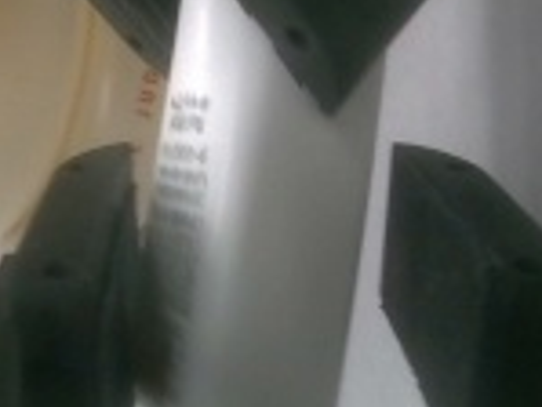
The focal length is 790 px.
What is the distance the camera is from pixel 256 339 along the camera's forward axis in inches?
3.25

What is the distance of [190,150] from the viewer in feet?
0.276

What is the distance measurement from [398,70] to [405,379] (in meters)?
0.054

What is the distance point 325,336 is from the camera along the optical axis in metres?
0.087

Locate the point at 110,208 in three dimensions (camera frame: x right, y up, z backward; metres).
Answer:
(-0.017, -0.001, -0.081)

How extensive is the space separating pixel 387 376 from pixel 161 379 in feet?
0.245

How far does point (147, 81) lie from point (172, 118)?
0.261 ft

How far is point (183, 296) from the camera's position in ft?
0.273

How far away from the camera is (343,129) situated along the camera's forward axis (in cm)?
8.5

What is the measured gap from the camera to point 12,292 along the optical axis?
0.221 feet

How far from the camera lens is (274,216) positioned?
0.269 ft

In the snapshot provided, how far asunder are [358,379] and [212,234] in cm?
7.4

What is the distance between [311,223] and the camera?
84 millimetres

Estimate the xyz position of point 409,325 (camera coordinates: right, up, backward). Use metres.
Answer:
(0.016, -0.014, -0.094)

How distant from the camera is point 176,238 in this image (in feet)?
0.279

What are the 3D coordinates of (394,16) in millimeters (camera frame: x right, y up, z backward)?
(12, 18, -77)

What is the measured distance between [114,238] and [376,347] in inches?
3.06

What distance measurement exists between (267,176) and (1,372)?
33 millimetres
